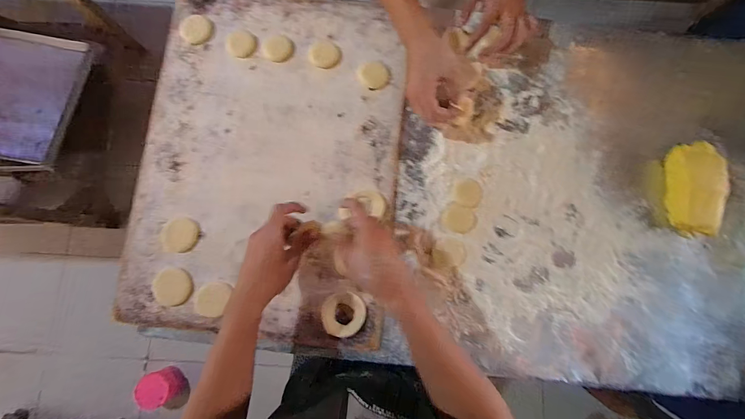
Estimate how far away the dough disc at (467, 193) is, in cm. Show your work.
Edges: (453, 193), (482, 193)
True size ~ 5.1 cm
Size in the image = 482 - 453 = 29 px
Focal length ~ 340 px
Distance = focal length * true size / size in the image = 340 * 5.1 / 29 = 59.8 cm
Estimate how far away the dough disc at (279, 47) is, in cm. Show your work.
Edges: (261, 48), (294, 48)
True size ~ 5.7 cm
Size in the image = 294 - 261 = 33 px
Distance = focal length * true size / size in the image = 340 * 5.7 / 33 = 58.7 cm
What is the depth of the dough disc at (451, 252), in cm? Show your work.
Edges: (432, 252), (466, 252)
True size ~ 5.7 cm
Size in the image = 466 - 432 = 34 px
Distance = focal length * true size / size in the image = 340 * 5.7 / 34 = 57.0 cm
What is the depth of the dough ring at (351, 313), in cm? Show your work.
Edges: (344, 292), (344, 338)
True size ~ 7.4 cm
Size in the image = 338 - 292 = 46 px
Distance = focal length * true size / size in the image = 340 * 7.4 / 46 = 54.7 cm
